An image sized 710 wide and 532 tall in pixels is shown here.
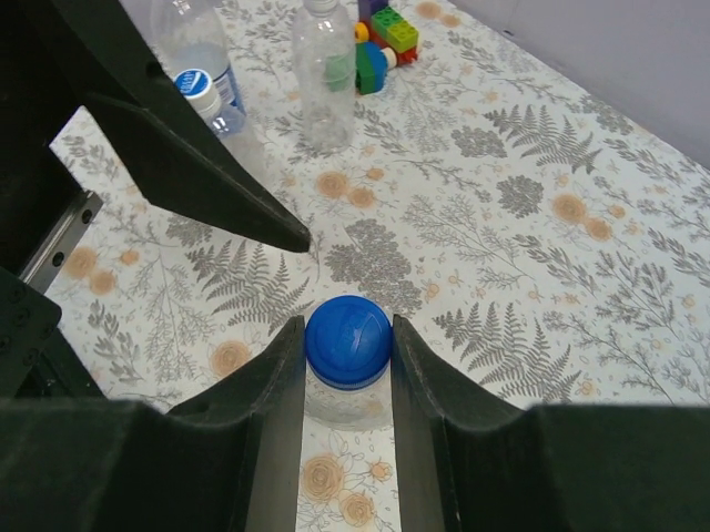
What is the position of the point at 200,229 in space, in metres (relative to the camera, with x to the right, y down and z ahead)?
(-0.181, -0.048, 0.509)

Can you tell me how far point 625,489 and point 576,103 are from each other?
0.68m

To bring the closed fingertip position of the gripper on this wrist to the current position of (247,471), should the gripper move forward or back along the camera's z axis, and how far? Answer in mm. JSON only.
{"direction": "back", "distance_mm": 94}

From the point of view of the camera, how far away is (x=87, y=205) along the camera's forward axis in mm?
169

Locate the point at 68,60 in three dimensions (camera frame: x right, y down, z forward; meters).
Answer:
(-0.083, -0.061, 0.125)

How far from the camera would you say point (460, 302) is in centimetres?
47.3

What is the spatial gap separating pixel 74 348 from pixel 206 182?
1.295 ft

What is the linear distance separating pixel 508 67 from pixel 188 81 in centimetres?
48.2

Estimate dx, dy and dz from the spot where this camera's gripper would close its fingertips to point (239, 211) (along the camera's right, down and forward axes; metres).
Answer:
(-0.044, -0.042, 0.019)

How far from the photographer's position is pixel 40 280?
0.15 meters

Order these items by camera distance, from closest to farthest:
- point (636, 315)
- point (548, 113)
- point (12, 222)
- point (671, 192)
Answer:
point (12, 222) → point (636, 315) → point (671, 192) → point (548, 113)

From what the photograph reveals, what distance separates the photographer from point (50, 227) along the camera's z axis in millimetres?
161

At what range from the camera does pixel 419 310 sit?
18.45 inches

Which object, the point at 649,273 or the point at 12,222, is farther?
the point at 649,273

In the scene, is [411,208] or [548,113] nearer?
[411,208]

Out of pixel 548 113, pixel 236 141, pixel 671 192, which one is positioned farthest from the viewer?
pixel 548 113

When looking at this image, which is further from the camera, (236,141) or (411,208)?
(411,208)

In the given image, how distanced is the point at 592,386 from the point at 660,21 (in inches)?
16.83

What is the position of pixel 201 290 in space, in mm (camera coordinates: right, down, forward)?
(-169, 22, 478)

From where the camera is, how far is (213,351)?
0.45m

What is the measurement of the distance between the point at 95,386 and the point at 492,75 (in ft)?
2.06

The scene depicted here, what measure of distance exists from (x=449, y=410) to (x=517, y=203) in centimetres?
49.7

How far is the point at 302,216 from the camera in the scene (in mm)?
517

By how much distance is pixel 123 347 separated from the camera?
17.77 inches

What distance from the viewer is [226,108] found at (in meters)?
0.35

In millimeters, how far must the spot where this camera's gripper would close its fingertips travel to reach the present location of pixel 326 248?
354

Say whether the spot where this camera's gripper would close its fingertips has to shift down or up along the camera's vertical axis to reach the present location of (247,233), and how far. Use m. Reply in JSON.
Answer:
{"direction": "up", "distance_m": 0.035}
